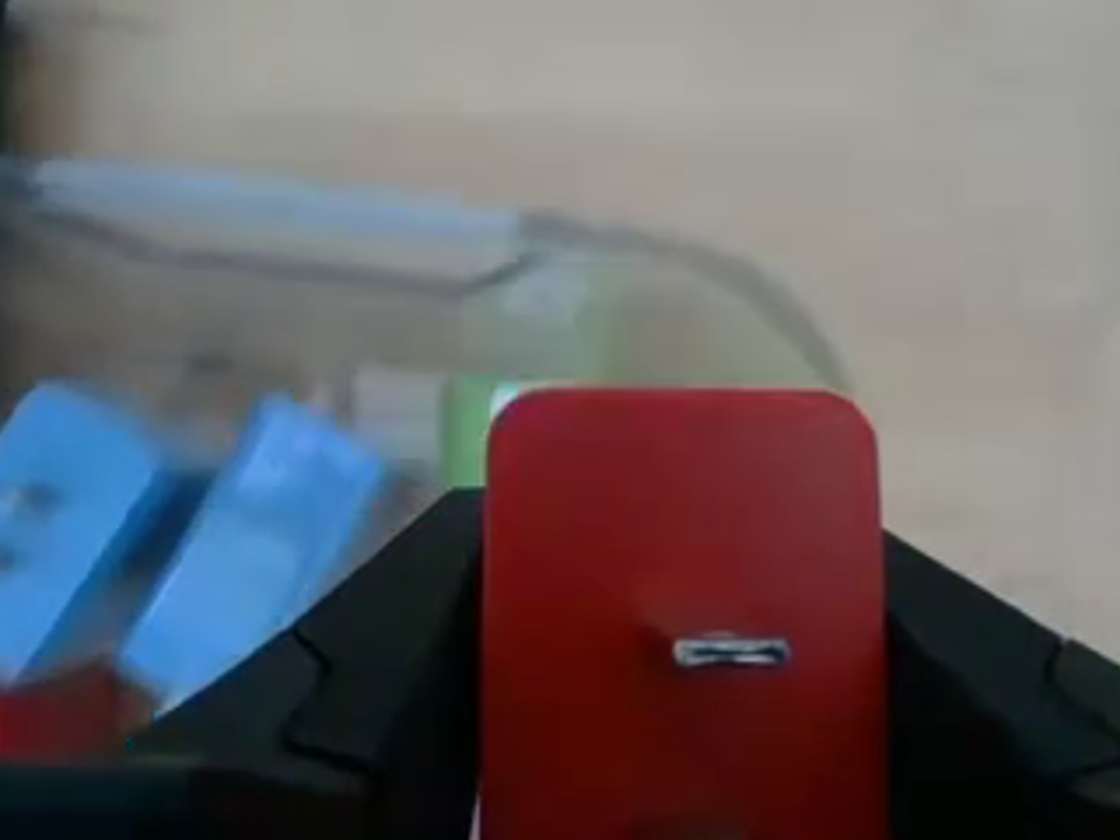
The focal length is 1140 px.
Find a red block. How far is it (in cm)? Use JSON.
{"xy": [684, 789], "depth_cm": 7.7}
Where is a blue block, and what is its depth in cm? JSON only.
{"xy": [22, 565], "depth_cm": 19.7}
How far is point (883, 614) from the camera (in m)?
0.080
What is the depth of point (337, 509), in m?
0.209
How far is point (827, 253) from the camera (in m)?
0.262
